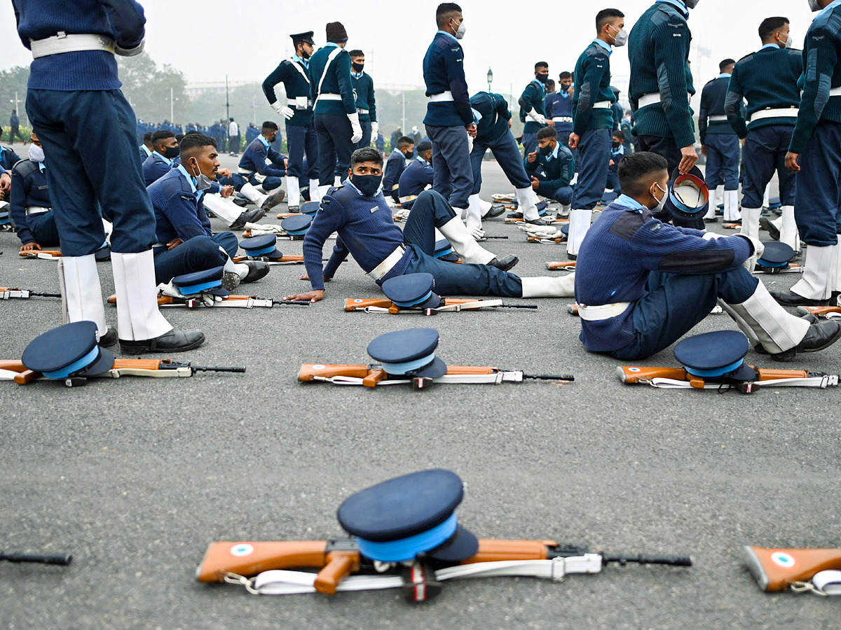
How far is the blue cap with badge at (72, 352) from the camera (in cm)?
315.2
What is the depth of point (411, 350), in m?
3.16
